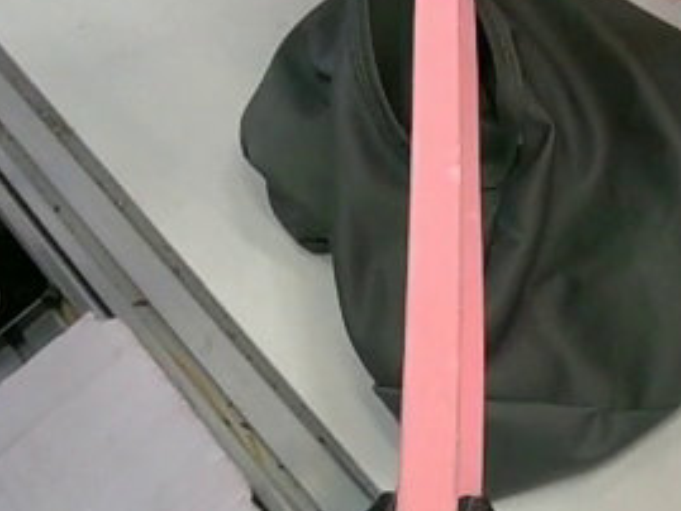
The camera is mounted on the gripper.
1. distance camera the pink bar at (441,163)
about 134 millimetres
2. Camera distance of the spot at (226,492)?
about 463 millimetres
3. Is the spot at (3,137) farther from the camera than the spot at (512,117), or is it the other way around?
the spot at (3,137)
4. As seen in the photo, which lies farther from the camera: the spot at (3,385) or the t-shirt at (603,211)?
the spot at (3,385)
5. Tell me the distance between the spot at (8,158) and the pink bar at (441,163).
about 566 millimetres
